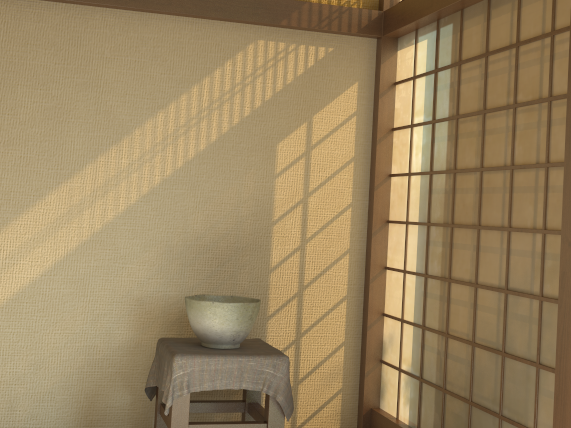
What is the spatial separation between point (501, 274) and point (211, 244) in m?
1.61

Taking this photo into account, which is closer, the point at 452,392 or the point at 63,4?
the point at 452,392

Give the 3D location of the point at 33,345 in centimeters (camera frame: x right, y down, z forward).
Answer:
(-123, 64, 438)

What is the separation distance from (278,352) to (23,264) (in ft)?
4.36

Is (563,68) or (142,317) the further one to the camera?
(142,317)

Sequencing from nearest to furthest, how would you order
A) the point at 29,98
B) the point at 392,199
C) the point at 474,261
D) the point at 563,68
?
the point at 563,68 < the point at 474,261 < the point at 29,98 < the point at 392,199

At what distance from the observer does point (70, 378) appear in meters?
4.43

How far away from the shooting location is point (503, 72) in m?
3.67

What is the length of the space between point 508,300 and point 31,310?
2.29 metres

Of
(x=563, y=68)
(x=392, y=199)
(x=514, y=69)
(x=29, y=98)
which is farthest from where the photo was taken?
(x=392, y=199)

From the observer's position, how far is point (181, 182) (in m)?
4.56

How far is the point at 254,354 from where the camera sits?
4034 mm

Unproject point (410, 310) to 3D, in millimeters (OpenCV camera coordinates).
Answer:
(628, 483, 4465)

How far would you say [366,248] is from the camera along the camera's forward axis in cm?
484

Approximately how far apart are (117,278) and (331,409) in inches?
53.1

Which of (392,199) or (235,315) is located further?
(392,199)

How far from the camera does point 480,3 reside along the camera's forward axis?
3895 mm

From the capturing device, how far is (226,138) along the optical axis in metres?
4.62

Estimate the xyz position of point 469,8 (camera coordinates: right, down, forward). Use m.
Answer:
(0.84, -0.94, 4.00)

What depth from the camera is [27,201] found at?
4359 millimetres

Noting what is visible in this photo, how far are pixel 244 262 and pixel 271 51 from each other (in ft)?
3.69

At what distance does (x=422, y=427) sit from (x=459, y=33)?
187 cm

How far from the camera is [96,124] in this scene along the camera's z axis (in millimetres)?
4440
